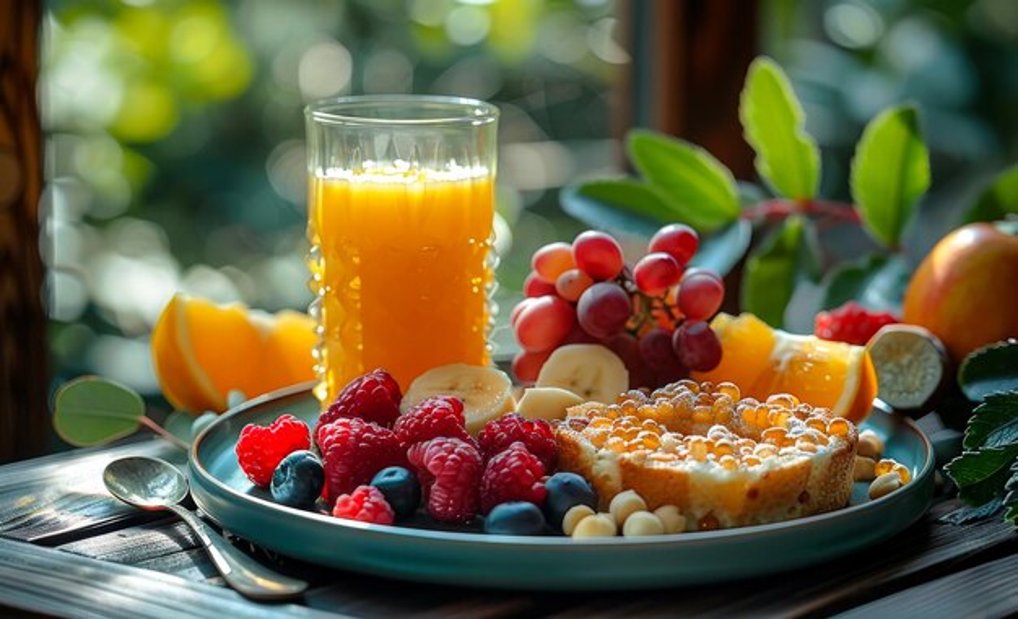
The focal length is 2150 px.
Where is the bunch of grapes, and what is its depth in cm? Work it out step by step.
Location: (622, 306)
Endpoints: (517, 304), (717, 307)
Size in pixels = sqrt((717 - 517)**2 + (307 - 304)**2) = 200 px
True size ~ 7.2 cm
Depth = focal length * true size / size in pixels = 2150 * 7.2 / 200 = 77.4 cm
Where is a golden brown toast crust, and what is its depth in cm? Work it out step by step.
Location: (713, 452)
Endpoints: (556, 436), (849, 468)
Size in pixels = sqrt((849 - 556)**2 + (468 - 436)**2) = 295 px
True size ~ 9.0 cm
Depth = focal length * true size / size in pixels = 2150 * 9.0 / 295 = 65.6 cm
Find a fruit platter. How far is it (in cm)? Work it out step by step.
Location: (581, 445)
Endpoints: (191, 471), (913, 426)
Size in pixels = sqrt((913 - 191)**2 + (471 - 426)**2) = 723 px
True size ~ 22.4 cm
Depth = focal length * true size / size in pixels = 2150 * 22.4 / 723 = 66.6 cm
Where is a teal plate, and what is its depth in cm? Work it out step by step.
Location: (548, 554)
Endpoints: (197, 502), (913, 522)
Size in pixels = sqrt((913 - 197)**2 + (522 - 502)**2) = 716 px
True size ~ 20.3 cm
Depth = focal length * true size / size in pixels = 2150 * 20.3 / 716 = 61.0 cm
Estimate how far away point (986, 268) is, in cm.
79.3
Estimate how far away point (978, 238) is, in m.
0.803
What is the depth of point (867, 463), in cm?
70.0
